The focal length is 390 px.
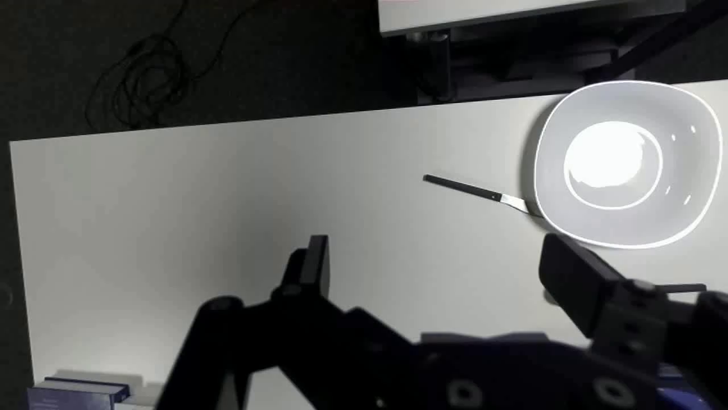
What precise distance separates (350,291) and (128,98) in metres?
1.40

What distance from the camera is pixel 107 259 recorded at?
2.466ft

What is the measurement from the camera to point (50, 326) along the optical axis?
0.80 metres

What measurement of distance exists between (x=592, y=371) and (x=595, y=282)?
0.179 ft

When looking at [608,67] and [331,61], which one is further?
[331,61]

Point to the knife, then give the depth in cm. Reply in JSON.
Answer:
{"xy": [476, 191], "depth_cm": 57.7}

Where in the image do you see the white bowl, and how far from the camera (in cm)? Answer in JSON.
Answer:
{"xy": [680, 170], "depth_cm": 51.0}

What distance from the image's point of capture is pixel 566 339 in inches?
22.23

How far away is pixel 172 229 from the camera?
2.334 ft

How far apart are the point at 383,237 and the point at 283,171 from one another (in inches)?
7.83

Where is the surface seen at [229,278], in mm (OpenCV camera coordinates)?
(-228, 132, 691)

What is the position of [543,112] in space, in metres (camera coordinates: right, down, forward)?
(0.262, -0.130, 0.551)

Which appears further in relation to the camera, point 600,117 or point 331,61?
point 331,61

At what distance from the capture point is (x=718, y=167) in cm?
48.7

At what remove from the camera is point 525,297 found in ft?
1.89

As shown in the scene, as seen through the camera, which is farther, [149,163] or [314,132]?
[149,163]

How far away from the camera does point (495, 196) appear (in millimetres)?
570

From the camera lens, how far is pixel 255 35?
1412mm

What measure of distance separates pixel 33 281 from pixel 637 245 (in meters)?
1.08

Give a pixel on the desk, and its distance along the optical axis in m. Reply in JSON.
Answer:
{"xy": [364, 188], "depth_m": 0.621}
